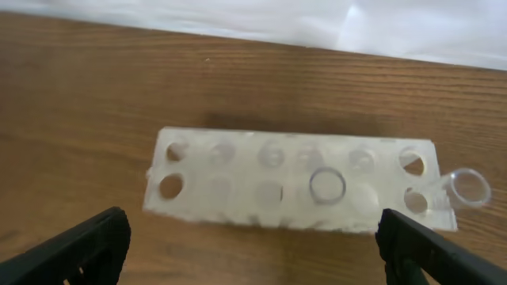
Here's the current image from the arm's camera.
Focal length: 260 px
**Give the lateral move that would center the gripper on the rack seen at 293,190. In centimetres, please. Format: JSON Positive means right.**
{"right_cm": 2.1}

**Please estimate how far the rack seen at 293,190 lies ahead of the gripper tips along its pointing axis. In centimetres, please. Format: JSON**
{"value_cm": 5.5}

